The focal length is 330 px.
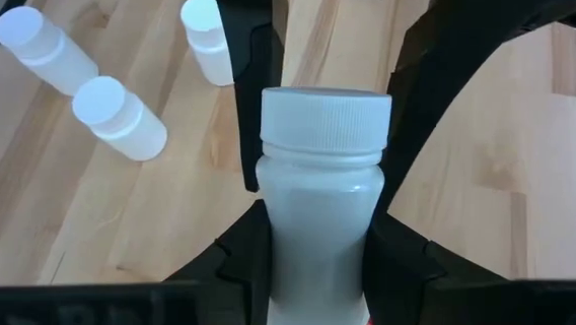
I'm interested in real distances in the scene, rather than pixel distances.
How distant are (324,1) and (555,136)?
23.6 centimetres

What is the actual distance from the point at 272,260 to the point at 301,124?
3.9 centimetres

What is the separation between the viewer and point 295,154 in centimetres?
8.0

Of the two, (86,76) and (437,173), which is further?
(86,76)

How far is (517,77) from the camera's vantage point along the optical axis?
28.9cm

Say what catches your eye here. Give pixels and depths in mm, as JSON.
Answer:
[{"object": "white pill bottle", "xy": [322, 194], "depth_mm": 78}]

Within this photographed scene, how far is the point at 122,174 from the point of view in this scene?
0.274m

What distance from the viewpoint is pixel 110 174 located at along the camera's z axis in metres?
0.275

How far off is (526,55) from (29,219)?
450 millimetres

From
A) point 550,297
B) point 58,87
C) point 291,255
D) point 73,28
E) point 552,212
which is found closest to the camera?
point 550,297

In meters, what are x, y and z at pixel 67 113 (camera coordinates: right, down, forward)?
(-0.200, -0.044, 0.296)

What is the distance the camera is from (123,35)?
32.2cm

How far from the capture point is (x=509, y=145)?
0.269 meters

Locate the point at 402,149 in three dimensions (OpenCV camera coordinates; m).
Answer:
(0.033, -0.004, 0.097)

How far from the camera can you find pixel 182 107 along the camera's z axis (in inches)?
11.52

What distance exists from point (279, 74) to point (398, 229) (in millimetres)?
57

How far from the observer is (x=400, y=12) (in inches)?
12.49

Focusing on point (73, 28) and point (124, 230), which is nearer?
point (124, 230)
